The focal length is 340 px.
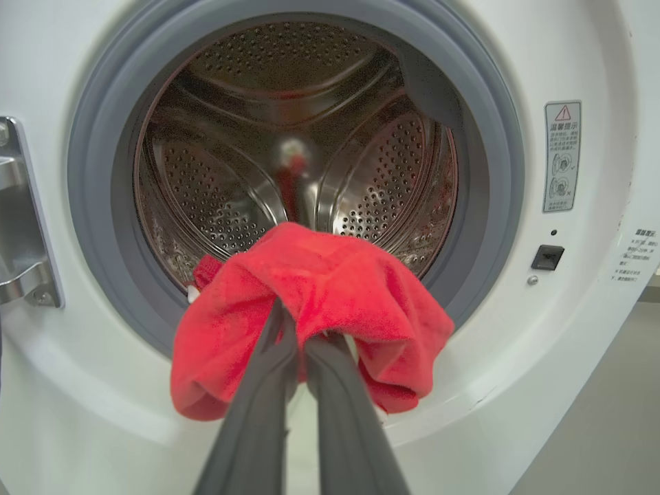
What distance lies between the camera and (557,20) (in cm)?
20.2

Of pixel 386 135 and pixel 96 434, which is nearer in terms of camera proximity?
pixel 96 434

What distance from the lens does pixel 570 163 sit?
24.8 centimetres

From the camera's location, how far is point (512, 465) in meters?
0.389

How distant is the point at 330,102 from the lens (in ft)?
1.599

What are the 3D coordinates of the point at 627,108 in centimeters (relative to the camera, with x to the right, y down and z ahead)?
(19.4, -9.1, 22.0)

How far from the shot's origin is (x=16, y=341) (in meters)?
0.240

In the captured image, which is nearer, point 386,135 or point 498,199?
point 498,199

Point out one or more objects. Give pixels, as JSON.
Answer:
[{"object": "red clothes", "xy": [317, 302]}]

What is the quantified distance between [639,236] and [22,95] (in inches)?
17.15

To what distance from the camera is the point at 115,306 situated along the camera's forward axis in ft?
0.826

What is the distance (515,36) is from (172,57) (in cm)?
20.5

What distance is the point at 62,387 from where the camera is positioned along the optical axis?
0.260 meters

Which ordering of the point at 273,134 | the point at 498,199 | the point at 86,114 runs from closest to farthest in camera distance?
the point at 86,114 < the point at 498,199 < the point at 273,134

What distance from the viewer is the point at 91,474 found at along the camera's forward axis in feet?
1.018

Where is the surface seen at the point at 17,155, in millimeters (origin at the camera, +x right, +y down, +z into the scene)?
(-195, -58, 191)

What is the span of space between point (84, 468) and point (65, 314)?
173 millimetres
